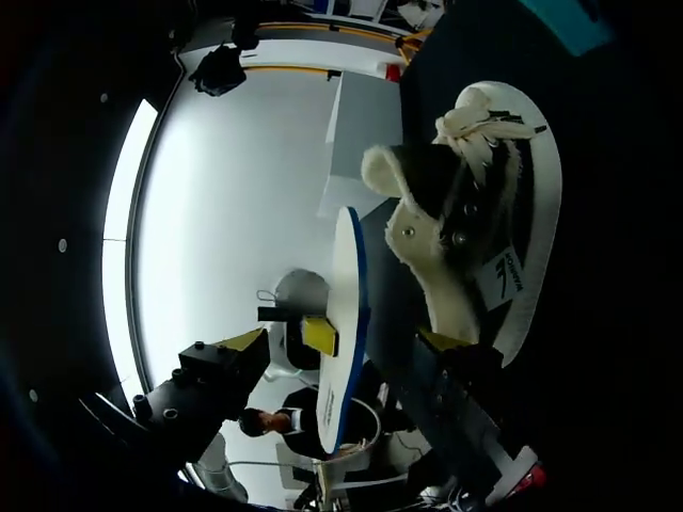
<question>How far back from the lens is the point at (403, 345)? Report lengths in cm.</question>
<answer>35 centimeters</answer>
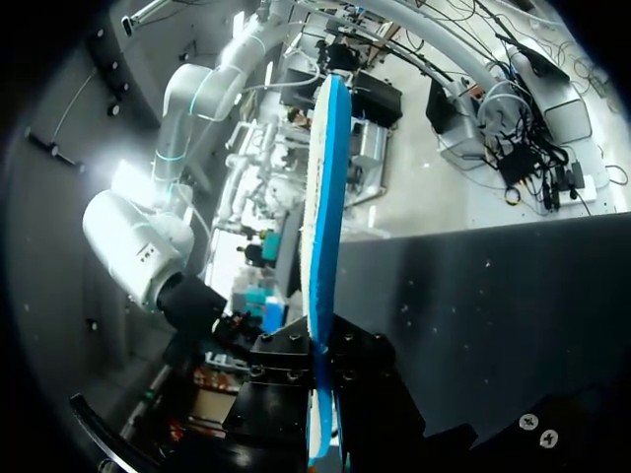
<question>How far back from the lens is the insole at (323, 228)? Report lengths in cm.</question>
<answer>7 centimeters</answer>
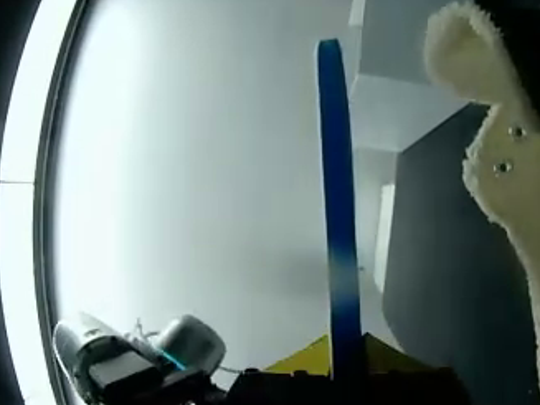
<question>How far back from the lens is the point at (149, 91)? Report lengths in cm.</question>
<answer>173 centimeters</answer>
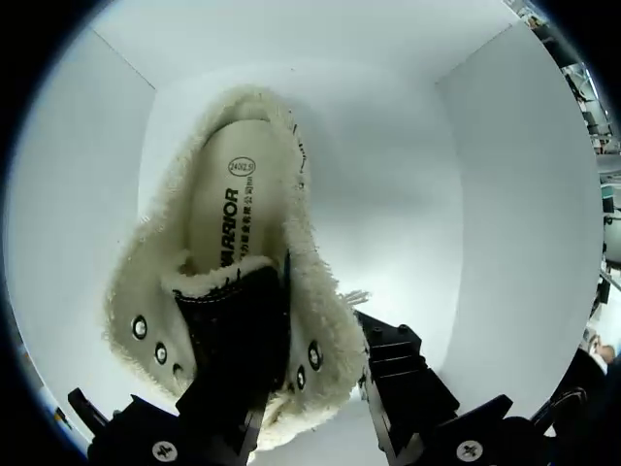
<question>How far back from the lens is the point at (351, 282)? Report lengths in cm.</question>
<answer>14 centimeters</answer>
